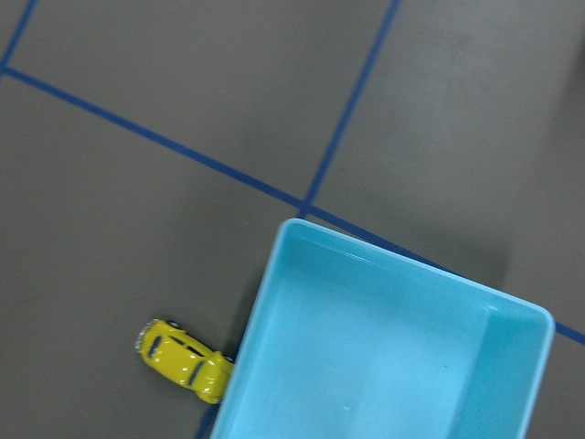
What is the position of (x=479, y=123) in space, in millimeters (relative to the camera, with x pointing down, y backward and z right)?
(-106, -475, 211)

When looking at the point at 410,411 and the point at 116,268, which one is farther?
the point at 116,268

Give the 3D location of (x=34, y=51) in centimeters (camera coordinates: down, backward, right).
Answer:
(-20.1, -50.6, -31.2)

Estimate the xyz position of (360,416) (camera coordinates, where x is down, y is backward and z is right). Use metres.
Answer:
(0.211, -0.448, 0.072)

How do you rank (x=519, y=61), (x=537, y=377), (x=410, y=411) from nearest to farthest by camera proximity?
1. (x=537, y=377)
2. (x=410, y=411)
3. (x=519, y=61)

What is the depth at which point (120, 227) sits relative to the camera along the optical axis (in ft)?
1.586

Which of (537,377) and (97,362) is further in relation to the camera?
(97,362)

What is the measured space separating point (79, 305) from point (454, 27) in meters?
0.535

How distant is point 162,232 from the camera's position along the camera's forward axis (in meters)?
0.481

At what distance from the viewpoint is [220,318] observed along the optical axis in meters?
0.469

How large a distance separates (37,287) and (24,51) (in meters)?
0.284

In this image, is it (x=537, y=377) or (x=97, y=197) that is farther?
(x=97, y=197)

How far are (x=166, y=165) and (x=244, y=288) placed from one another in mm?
168

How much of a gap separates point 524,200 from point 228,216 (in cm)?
32.9

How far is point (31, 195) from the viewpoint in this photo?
49.1 cm

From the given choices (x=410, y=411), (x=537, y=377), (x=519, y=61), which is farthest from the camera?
(x=519, y=61)

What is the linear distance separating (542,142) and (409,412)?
13.01 inches

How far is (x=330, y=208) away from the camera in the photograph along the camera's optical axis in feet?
1.558

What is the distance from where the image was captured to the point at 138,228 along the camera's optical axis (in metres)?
0.482

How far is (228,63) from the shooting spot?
19.48 inches

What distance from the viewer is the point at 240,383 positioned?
0.443 m

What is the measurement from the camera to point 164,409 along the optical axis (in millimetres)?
464

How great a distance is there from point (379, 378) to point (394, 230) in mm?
159
